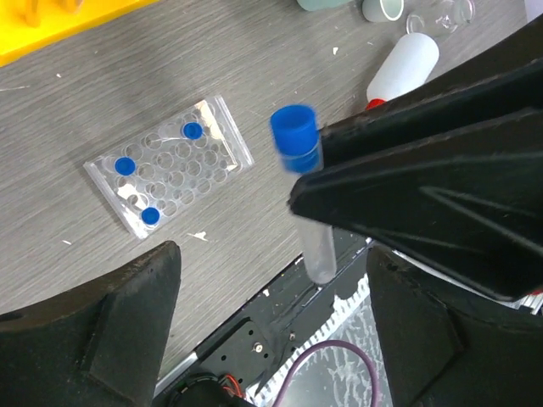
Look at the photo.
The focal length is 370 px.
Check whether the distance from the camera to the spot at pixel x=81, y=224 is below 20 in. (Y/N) Y
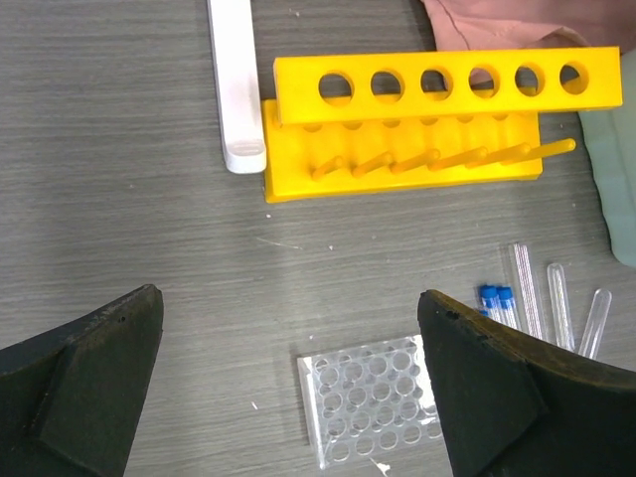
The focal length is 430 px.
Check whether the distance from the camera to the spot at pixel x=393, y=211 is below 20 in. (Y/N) Y
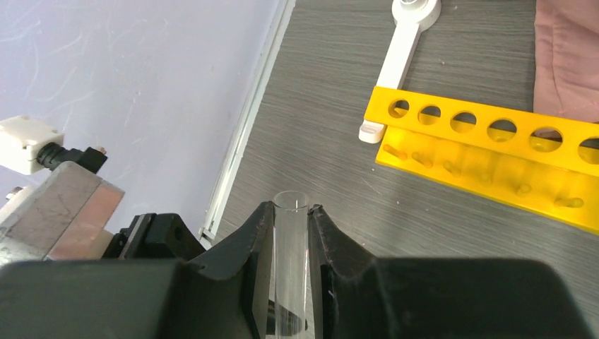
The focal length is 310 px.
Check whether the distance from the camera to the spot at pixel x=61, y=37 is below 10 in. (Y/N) N
